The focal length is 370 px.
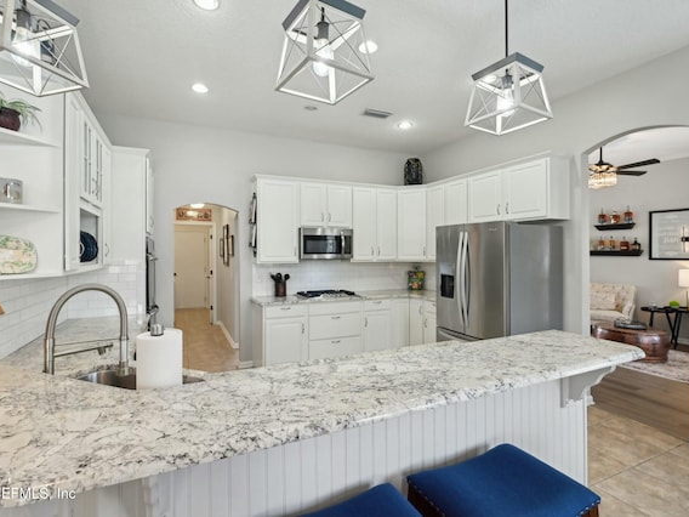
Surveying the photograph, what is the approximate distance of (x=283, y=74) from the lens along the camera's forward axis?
1521mm

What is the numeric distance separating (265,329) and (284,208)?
1434mm

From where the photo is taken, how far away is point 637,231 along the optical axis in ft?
21.5

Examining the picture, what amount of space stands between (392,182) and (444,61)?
263cm

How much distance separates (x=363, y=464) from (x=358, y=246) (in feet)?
12.5

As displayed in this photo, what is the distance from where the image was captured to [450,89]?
3.50 m

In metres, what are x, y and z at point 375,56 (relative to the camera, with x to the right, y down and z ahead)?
(0.23, -1.55, 2.89)

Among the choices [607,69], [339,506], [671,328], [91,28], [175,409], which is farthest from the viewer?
[671,328]

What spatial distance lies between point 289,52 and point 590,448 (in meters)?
3.30

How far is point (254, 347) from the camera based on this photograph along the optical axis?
14.3 ft

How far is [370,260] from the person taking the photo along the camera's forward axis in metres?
4.95

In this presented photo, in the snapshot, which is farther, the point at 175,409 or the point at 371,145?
the point at 371,145

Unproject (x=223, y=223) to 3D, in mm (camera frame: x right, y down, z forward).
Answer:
(-2120, -603, 6451)

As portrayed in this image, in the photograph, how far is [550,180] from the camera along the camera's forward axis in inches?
137

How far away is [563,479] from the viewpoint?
1196 millimetres

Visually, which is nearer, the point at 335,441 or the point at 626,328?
the point at 335,441

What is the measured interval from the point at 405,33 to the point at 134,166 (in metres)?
2.60

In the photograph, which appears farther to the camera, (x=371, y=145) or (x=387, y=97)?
(x=371, y=145)

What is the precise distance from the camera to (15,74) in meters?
1.92

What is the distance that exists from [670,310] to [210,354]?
679 centimetres

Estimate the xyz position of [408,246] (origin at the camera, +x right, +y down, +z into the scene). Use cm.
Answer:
(85, -15, 509)

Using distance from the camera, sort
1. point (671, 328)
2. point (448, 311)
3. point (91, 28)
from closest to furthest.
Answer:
point (91, 28)
point (448, 311)
point (671, 328)

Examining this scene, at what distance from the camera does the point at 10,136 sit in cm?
177
